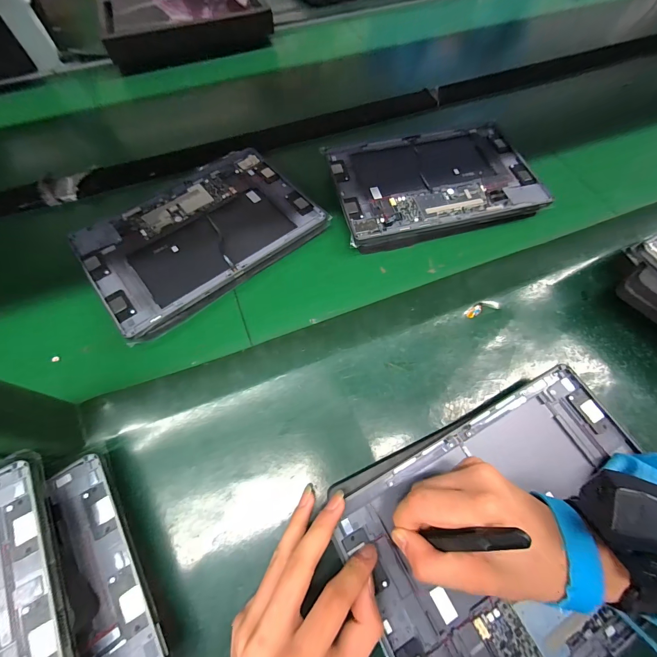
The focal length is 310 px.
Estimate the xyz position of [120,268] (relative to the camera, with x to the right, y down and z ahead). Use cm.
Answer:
(-22.9, -6.6, 33.8)

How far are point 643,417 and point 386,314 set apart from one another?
26.4 cm

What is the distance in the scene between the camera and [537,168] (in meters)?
0.472

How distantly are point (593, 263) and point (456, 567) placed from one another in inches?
14.61

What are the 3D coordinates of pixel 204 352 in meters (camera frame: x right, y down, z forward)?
(-0.130, 0.025, 0.321)

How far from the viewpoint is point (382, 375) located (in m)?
0.310

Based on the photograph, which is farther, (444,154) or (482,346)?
(444,154)

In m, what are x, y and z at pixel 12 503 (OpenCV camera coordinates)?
(-0.220, 0.122, 0.214)

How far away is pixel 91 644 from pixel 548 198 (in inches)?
23.16

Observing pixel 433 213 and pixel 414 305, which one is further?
pixel 433 213

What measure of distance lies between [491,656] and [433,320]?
26.1cm

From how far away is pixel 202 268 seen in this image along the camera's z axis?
342 mm

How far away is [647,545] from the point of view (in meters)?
0.163

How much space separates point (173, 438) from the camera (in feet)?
0.915

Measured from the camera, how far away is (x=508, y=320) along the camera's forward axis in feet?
1.095

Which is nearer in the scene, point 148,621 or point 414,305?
point 148,621

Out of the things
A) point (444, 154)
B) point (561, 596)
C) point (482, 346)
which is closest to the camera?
point (561, 596)

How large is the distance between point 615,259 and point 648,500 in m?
0.320

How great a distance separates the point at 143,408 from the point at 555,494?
0.362 m

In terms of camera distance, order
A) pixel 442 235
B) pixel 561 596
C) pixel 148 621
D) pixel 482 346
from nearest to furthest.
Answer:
pixel 561 596 → pixel 148 621 → pixel 482 346 → pixel 442 235

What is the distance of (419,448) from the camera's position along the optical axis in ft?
0.853

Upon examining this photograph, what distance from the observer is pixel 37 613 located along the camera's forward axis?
7.35 inches

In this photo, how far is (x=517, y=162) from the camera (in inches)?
16.19
